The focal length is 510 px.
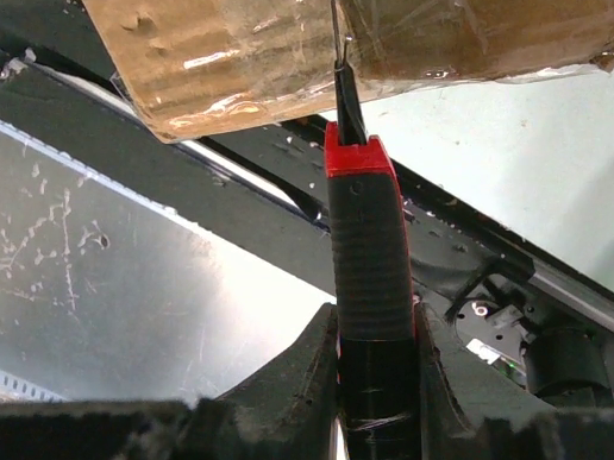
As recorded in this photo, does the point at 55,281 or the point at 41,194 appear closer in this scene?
the point at 41,194

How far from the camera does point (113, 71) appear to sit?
1.244 ft

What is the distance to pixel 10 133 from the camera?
0.435m

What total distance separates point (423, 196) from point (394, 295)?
28.0 centimetres

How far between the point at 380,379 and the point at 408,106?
0.855 ft

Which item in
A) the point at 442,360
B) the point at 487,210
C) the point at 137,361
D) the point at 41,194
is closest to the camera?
the point at 442,360

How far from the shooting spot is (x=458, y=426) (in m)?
0.062

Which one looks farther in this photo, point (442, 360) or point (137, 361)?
point (137, 361)

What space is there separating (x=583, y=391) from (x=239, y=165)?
0.994 feet

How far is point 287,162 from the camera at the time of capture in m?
0.388

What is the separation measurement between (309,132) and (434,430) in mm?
308

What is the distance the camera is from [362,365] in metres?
0.116

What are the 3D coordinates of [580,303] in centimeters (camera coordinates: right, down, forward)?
(22.2, 6.0, 38.7)

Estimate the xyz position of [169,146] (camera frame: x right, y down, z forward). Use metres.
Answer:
(-0.100, -0.062, 0.402)

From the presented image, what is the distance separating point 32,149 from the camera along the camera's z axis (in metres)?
0.438

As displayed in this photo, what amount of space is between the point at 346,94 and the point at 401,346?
62 millimetres

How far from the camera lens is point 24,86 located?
40.6 centimetres

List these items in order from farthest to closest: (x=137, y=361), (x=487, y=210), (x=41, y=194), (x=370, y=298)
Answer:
(x=137, y=361) → (x=41, y=194) → (x=487, y=210) → (x=370, y=298)

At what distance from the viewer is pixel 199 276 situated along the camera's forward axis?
1.555 feet

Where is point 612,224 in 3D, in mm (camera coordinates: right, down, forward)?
(224, -5, 349)

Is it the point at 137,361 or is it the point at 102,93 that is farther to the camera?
the point at 137,361

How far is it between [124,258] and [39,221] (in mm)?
77

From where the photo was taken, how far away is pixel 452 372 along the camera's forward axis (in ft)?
0.287
